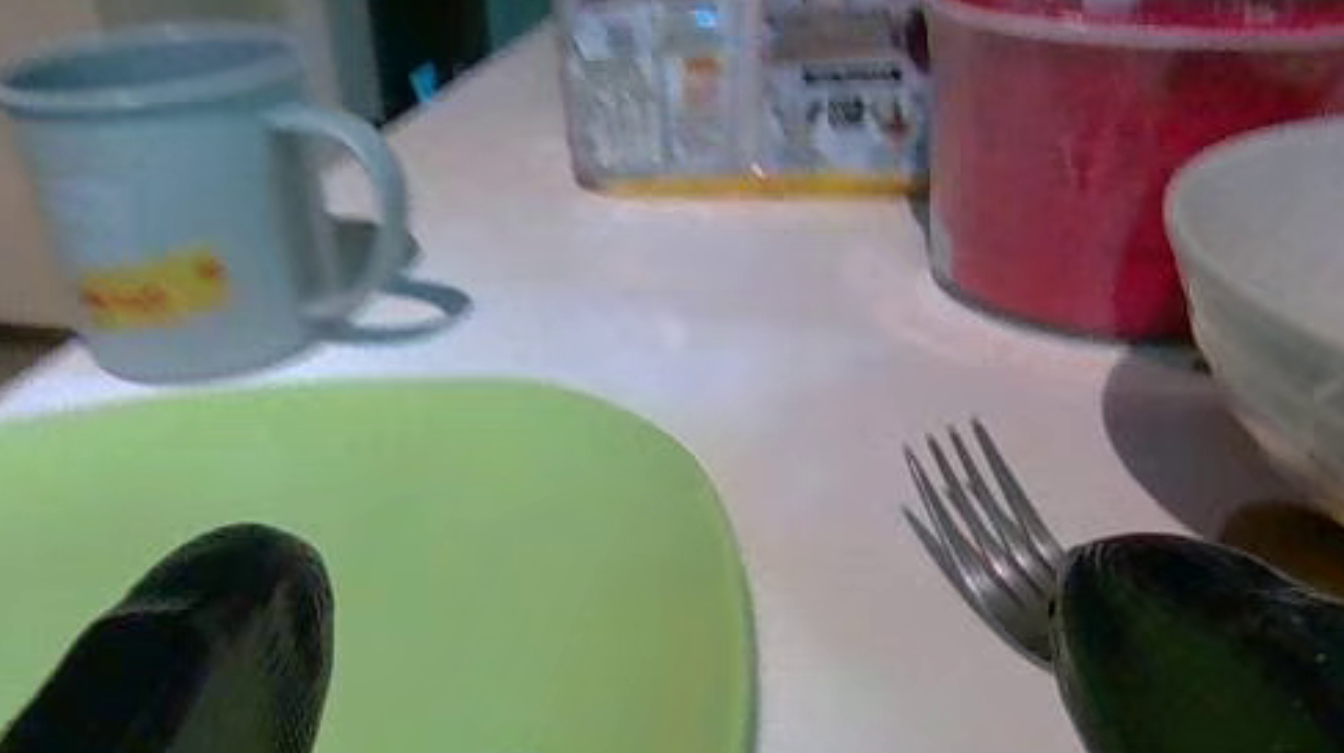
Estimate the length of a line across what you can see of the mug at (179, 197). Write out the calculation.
Real span ≈ 8.6 cm
Edge pixels: (57, 242), (371, 128)
Span in the image = √((371 − 57)² + (242 − 128)²) = 334 px
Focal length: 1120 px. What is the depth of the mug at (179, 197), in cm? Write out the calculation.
Depth = focal length × real span ÷ span in the image = 1120 × 8.6 ÷ 334 = 28.8 cm
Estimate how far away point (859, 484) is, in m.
0.240
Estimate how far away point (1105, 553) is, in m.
0.096
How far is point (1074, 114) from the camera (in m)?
0.265
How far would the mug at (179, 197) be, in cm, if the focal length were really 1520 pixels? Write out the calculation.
Depth = focal length × real span ÷ span in the image = 1520 × 8.6 ÷ 334 = 39.1 cm
